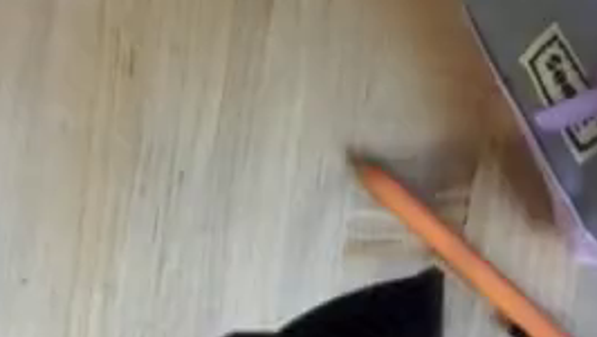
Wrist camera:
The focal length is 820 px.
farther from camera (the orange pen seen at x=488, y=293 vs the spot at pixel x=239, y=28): The spot at pixel x=239, y=28
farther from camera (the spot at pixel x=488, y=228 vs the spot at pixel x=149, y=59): The spot at pixel x=149, y=59
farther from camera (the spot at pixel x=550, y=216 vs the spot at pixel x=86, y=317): The spot at pixel x=86, y=317
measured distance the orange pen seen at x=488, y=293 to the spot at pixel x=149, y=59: 17 cm
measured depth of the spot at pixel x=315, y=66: 33 cm
